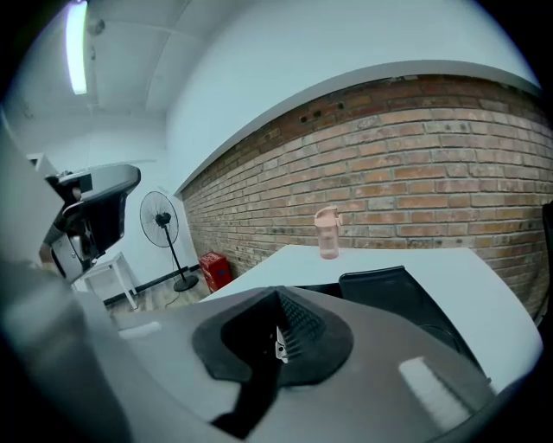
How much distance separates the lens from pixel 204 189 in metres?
1.421

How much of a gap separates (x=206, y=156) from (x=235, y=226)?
674 mm

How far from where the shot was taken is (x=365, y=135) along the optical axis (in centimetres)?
44.0

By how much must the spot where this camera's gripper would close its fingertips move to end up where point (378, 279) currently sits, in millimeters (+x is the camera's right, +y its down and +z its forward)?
(203, 57, 93)

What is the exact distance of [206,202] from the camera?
1440 millimetres

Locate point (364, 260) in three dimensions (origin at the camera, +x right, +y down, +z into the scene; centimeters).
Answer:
(30.8, 13.4, 39.3)

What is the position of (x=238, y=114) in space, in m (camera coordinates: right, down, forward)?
(-0.231, -0.657, 0.656)

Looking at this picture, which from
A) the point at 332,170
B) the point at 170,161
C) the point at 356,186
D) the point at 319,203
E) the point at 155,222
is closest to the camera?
the point at 356,186

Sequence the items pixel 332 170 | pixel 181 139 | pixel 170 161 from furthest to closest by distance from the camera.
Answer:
pixel 170 161 → pixel 181 139 → pixel 332 170

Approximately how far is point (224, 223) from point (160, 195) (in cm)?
148.7

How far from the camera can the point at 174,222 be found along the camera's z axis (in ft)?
6.568

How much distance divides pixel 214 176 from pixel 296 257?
1.152 meters

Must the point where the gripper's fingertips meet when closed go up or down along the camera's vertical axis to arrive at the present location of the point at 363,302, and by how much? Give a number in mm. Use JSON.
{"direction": "down", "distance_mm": 77}

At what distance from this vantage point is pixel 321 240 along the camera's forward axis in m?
0.460

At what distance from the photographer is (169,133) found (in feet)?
5.318

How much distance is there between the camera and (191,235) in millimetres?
2192

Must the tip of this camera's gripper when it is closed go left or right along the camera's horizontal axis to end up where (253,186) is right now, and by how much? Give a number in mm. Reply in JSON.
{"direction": "left", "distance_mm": 152}

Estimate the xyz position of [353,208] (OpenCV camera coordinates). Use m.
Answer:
(0.366, -0.058, 0.555)

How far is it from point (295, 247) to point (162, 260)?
245.2 centimetres

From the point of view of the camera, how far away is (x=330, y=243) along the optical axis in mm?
447

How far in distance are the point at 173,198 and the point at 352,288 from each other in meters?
2.756

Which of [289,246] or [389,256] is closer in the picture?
[389,256]

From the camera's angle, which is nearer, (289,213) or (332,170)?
(332,170)

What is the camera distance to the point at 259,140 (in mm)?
782

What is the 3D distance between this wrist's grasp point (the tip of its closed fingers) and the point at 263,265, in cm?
43.7

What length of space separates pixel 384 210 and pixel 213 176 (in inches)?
55.21

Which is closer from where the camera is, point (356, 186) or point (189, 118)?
point (356, 186)
